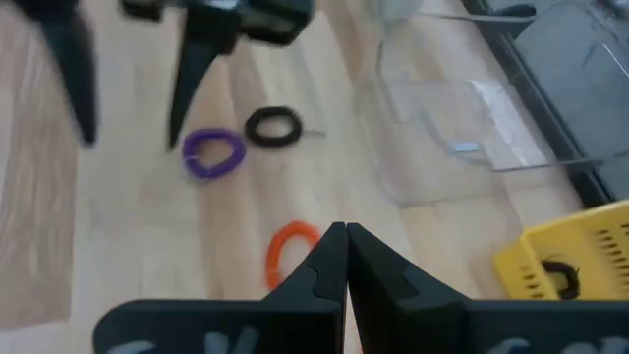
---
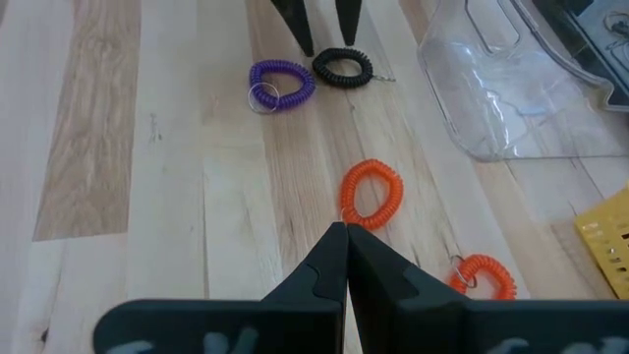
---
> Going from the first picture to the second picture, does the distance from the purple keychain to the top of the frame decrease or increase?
decrease
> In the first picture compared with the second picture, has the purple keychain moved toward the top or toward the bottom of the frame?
toward the bottom
